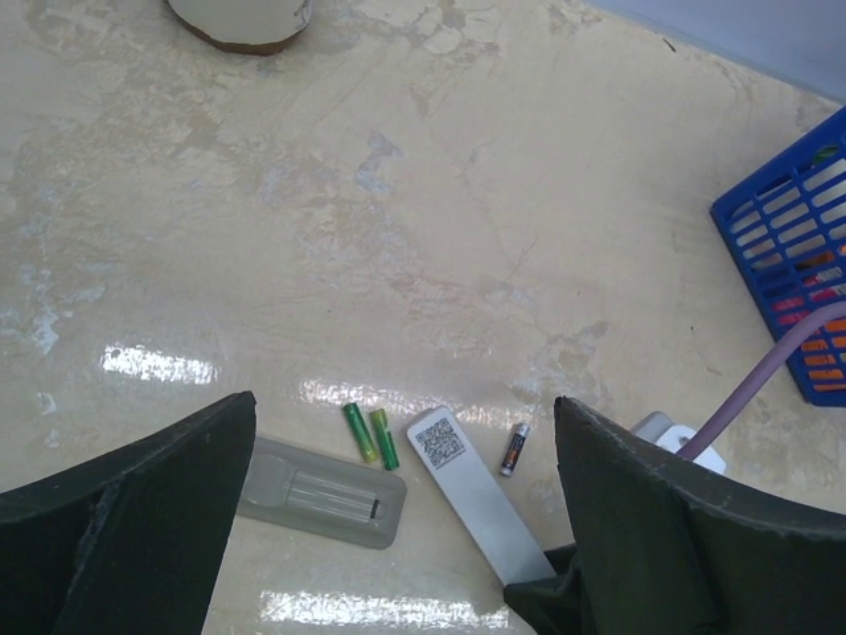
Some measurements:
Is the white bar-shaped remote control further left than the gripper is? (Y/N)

N.

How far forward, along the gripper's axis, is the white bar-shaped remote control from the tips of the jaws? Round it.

Around 8cm to go.

